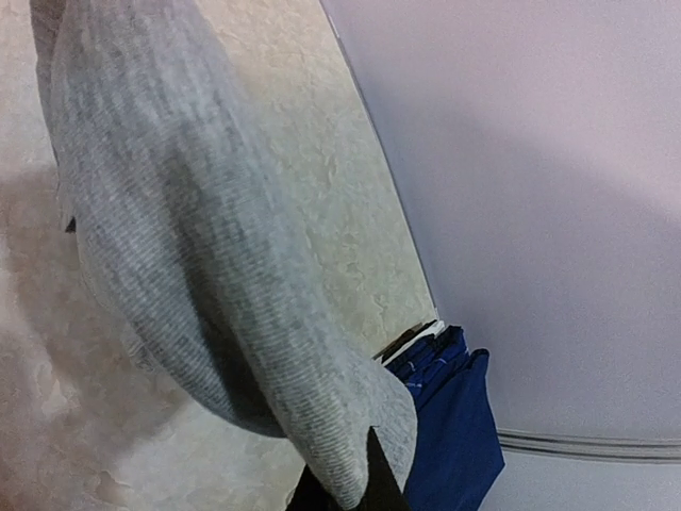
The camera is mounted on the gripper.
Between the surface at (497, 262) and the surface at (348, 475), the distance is 48.6 centimetres.
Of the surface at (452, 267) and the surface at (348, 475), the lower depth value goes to the surface at (348, 475).
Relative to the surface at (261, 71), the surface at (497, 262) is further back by 10.4 centimetres.
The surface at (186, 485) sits 27.6 centimetres from the camera.
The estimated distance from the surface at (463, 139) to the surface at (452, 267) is 19.9 centimetres.
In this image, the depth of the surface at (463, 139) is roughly 45.9 centimetres.
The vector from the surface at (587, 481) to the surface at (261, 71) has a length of 78.2 centimetres.
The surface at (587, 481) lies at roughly 42.4 centimetres from the camera.
